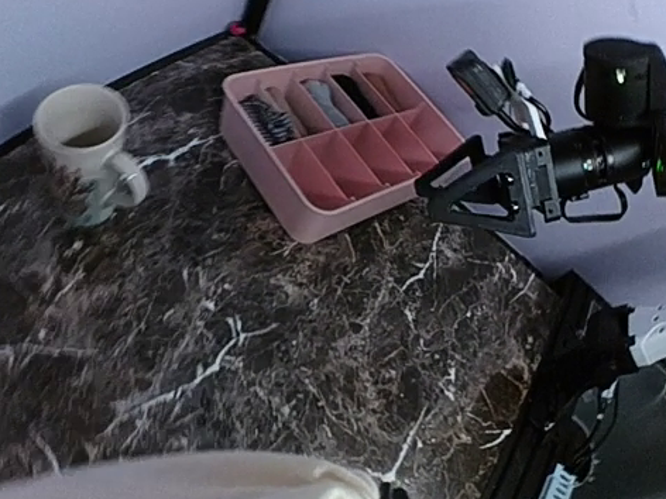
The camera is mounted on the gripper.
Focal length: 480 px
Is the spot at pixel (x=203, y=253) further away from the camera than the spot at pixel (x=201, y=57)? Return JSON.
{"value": false}
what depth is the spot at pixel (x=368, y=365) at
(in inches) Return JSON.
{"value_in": 21.1}
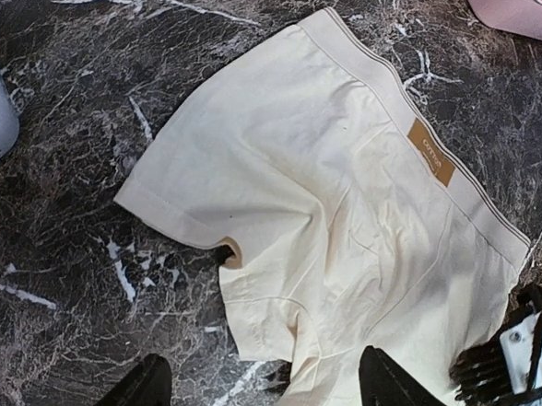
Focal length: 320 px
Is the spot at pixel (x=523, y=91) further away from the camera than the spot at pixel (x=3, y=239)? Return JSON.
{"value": true}
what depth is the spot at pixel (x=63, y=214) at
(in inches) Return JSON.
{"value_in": 6.6}
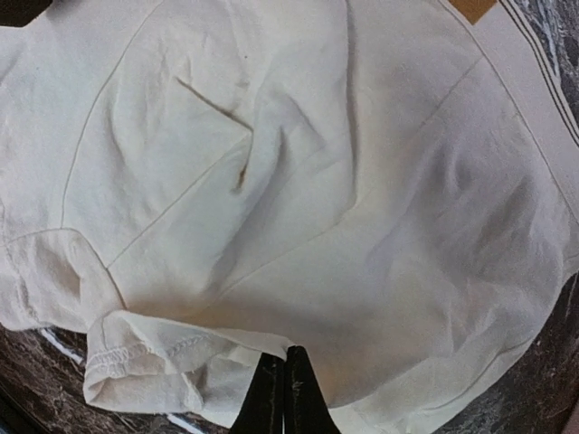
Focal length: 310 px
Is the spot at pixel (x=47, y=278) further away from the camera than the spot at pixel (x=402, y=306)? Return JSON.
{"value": false}
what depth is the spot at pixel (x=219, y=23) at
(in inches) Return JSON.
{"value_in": 3.3}
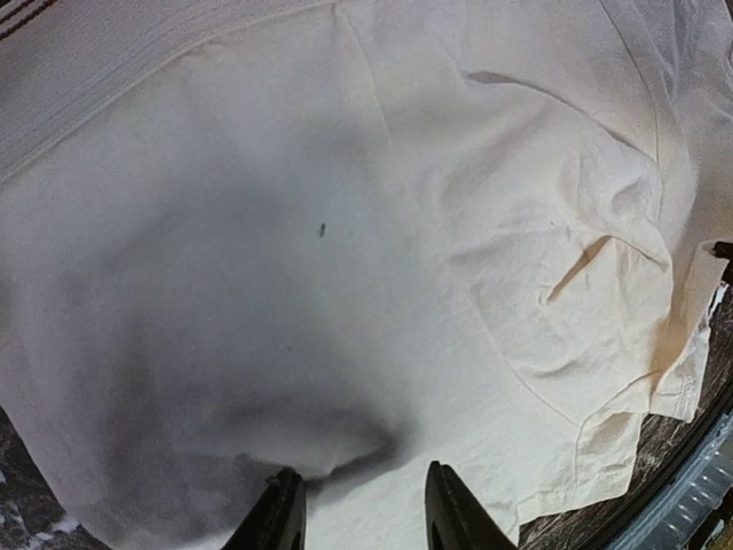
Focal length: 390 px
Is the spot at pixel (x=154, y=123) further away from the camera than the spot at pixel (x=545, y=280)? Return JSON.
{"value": false}
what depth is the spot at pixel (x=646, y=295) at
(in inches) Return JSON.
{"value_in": 4.6}
